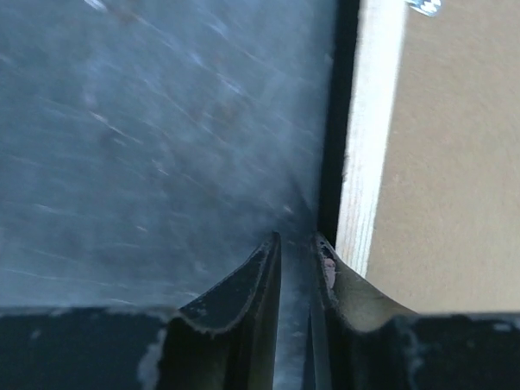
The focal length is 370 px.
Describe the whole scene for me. A dark, smudged blue-grey surface fills most of the left side, and a plain tan surface is on the right. A pale strip with a black band beside it runs between them, and a small shiny object is at the top right. Two black gripper fingers reach in from the bottom.
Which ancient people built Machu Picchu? The Inca built Machu Picchu.
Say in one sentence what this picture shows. It is a close, slightly blurry view of black gripper fingers near a pale strip between a dark smudged surface and a tan one.
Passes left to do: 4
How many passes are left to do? 4 passes
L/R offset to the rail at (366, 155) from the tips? 3 cm to the right
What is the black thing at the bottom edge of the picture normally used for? Gripping and picking things up
